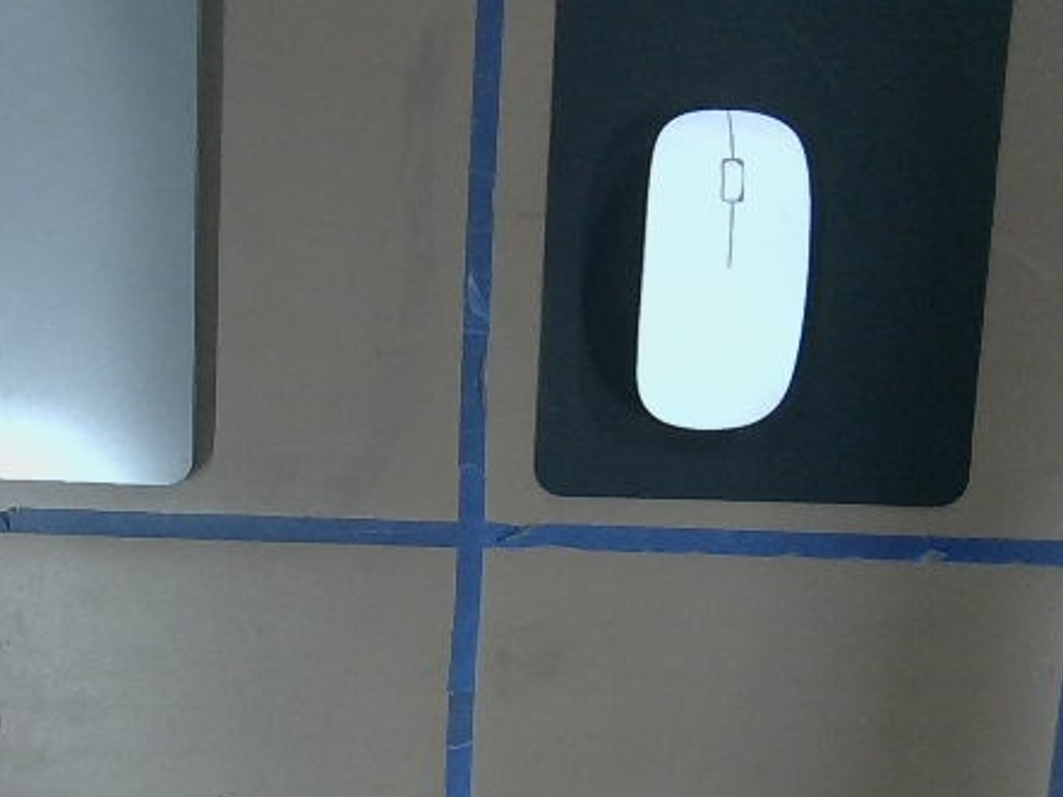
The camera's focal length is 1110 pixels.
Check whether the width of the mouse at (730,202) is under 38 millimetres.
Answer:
Nope.
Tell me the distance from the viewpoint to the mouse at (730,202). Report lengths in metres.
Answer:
0.392 metres.
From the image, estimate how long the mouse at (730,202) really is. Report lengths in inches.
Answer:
4.4 inches.
